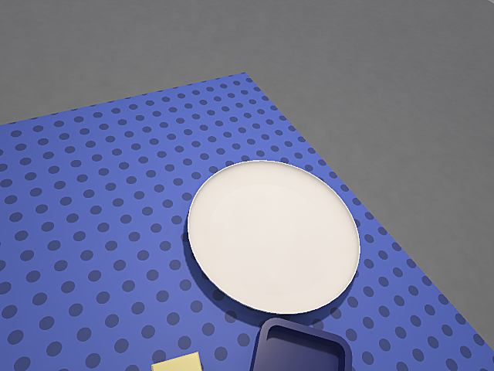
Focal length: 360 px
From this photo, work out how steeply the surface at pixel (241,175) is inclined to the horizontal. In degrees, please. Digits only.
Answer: 30
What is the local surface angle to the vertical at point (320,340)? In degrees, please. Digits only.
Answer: 5
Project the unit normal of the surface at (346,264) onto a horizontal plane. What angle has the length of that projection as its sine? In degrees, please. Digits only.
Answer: 32
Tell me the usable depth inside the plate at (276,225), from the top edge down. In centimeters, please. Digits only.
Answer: 2.0
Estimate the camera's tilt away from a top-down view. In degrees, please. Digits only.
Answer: 39
